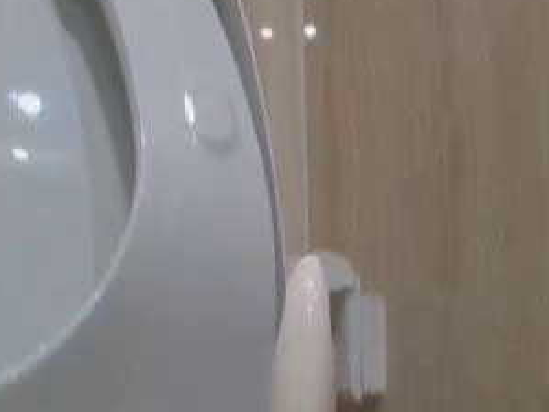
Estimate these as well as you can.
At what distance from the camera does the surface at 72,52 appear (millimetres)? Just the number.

427

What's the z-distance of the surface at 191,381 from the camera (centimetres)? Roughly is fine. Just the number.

34

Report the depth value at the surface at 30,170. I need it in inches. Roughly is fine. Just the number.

15

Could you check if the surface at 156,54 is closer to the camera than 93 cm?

Yes

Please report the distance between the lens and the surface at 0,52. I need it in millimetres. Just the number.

402

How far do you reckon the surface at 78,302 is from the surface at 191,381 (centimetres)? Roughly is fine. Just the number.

9

